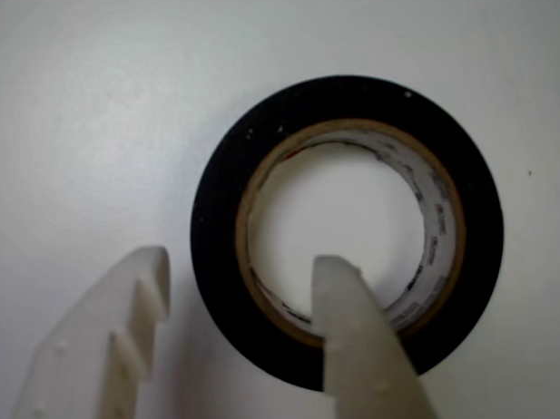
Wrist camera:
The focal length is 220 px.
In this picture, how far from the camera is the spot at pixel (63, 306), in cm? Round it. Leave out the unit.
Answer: 14
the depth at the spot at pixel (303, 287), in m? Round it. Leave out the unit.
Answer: 0.15
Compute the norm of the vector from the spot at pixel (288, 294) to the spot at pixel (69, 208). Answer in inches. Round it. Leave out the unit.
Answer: 6
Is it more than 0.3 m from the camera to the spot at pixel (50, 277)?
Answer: No.
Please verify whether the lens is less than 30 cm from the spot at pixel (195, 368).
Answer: Yes.
